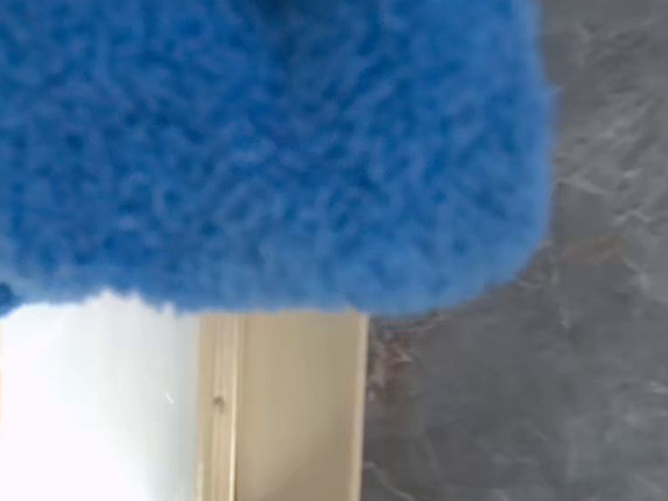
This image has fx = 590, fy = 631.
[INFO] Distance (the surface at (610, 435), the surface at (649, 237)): 31 mm
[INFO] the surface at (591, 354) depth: 104 mm
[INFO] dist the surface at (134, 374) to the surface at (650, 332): 86 mm
